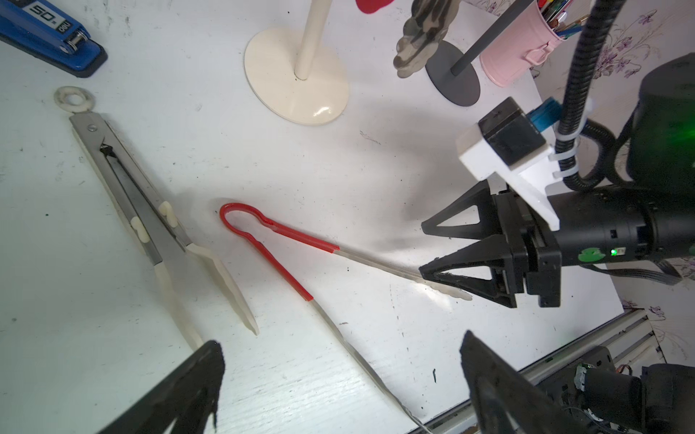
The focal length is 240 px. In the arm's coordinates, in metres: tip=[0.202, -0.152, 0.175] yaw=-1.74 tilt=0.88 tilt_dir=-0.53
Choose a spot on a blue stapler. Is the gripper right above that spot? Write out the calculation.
Blue stapler: at (66, 42)
Spot straight below the gripper: (277, 324)
Gap right in the picture ≈ -0.198 m
Gap up in the picture ≈ 0.212 m
Picture right, in the arm's axes = (cos(yaw), sin(yaw)) = (cos(-1.74), sin(-1.74)) = (-0.168, -0.986)
Picture up, in the arm's axes = (-sin(yaw), cos(yaw)) = (0.986, -0.168)
Move = gap right * picture right + gap up * picture up = -0.198 * (-0.168, -0.986) + 0.212 * (0.986, -0.168) = (0.242, 0.160) m
Target = tip + move = (0.202, -0.152) + (0.242, 0.160) = (0.444, 0.008) m
Distance to move = sqrt(0.242^2 + 0.160^2) = 0.290 m
Lined up (within 0.02 m)? 0.290 >= 0.02, so no
